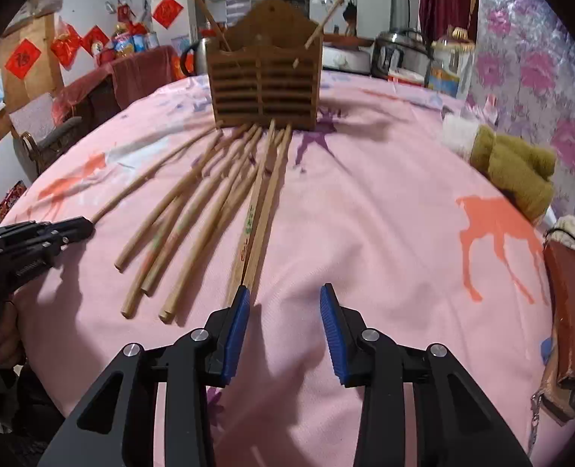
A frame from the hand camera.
Which sits closer to the camera, the point at [339, 145] or the point at [442, 289], in this frame?
The point at [442, 289]
What's the camera's distance to the point at [387, 102]?
15.7 in
I need to know which is nearer the camera, the point at [112, 190] or the point at [438, 259].
The point at [438, 259]
Camera distance of the point at [275, 273]?
5.6 in
What's the distance to the point at [388, 180] from the camera position?
8.0 in
Work out how far the point at [339, 145] is from the point at [438, 259].
6.5 in
How far would I have to move to get from the point at [388, 180] to the point at [275, 273] in a straight line?
5.6 in
Please compute the straight-line distance between the point at [442, 289] and the point at [387, 102].
16.9 in
